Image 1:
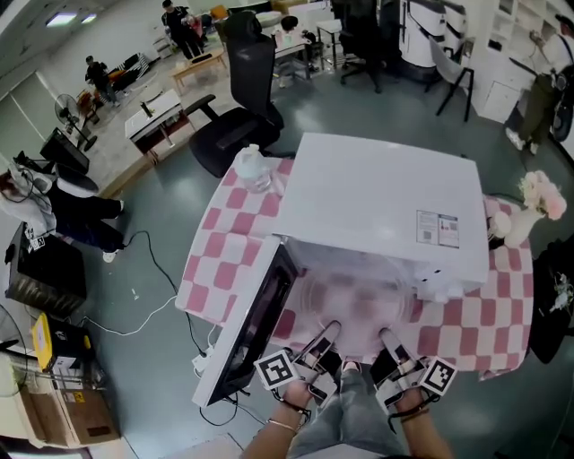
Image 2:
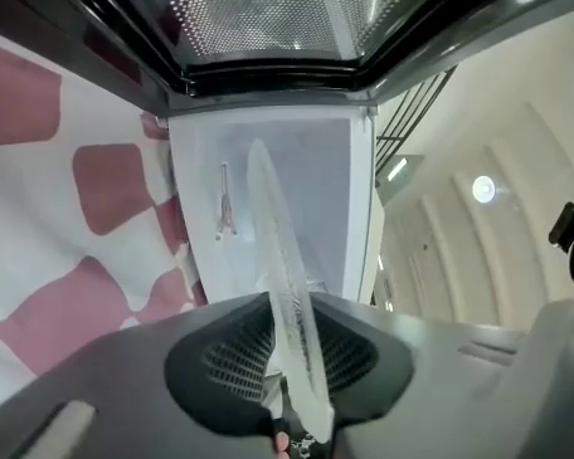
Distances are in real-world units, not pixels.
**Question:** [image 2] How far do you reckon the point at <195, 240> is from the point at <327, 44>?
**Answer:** ~246 mm

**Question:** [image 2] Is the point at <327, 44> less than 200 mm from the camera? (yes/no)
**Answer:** yes

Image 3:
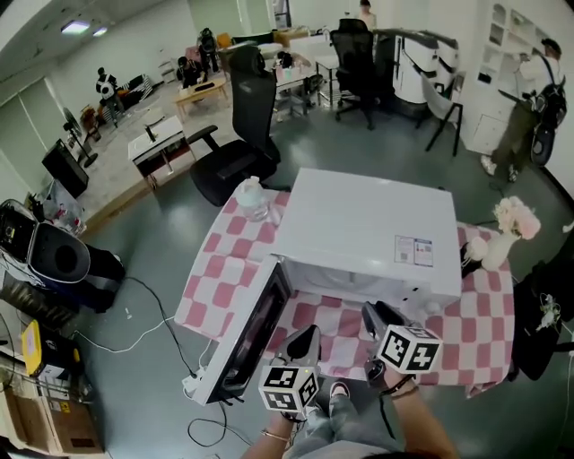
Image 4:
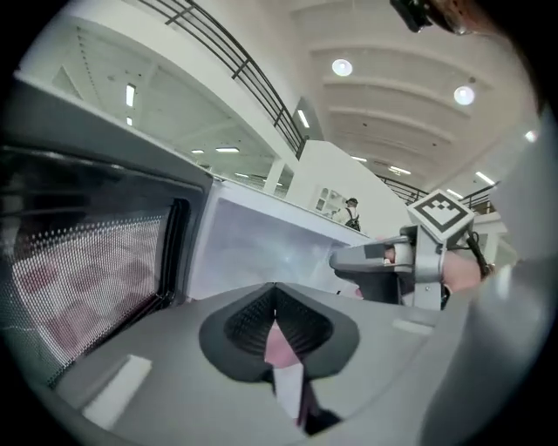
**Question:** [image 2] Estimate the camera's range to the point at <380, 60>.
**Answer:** ~99 mm

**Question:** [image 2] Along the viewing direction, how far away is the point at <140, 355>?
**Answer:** ~50 mm

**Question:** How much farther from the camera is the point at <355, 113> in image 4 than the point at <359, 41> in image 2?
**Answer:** 2883 mm

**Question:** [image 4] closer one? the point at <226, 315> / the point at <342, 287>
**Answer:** the point at <226, 315>

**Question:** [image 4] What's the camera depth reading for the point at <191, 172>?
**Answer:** ~116 mm

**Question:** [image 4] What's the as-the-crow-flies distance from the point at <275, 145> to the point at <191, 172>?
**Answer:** ~2976 mm

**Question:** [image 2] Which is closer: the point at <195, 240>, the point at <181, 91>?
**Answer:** the point at <181, 91>

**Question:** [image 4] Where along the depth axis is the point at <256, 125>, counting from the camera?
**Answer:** ~2106 mm

